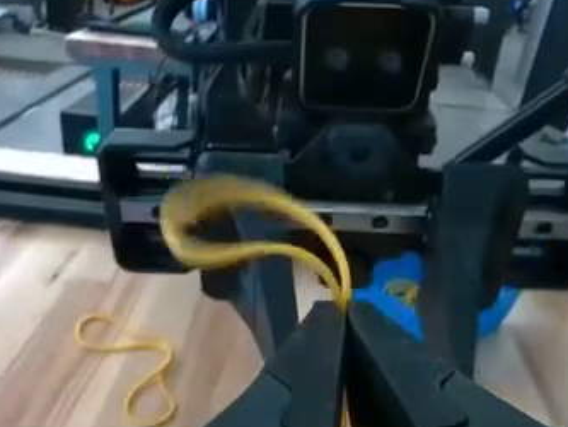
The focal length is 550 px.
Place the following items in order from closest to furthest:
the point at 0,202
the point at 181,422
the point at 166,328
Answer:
1. the point at 181,422
2. the point at 166,328
3. the point at 0,202

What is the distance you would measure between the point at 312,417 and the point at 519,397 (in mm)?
396

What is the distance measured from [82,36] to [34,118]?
209.7 cm

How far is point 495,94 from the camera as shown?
4.602 m

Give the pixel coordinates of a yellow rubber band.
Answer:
[255, 226]

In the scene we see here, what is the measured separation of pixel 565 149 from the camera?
194 mm

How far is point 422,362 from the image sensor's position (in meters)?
0.076

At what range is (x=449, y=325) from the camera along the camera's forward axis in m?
0.147

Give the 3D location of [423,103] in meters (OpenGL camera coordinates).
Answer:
(0.050, 0.039, -0.198)

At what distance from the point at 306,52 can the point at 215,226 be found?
0.213 feet

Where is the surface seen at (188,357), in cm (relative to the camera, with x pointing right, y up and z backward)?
(-7.1, -10.8, -41.0)

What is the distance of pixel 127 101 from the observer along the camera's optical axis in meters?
1.874

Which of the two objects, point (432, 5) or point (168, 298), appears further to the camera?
point (168, 298)

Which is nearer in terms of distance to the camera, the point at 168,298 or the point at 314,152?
the point at 314,152

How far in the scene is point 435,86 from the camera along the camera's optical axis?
0.636 feet

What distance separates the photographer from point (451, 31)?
0.615 feet

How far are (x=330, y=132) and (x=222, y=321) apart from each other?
28.7cm

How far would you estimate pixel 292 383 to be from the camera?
69 millimetres
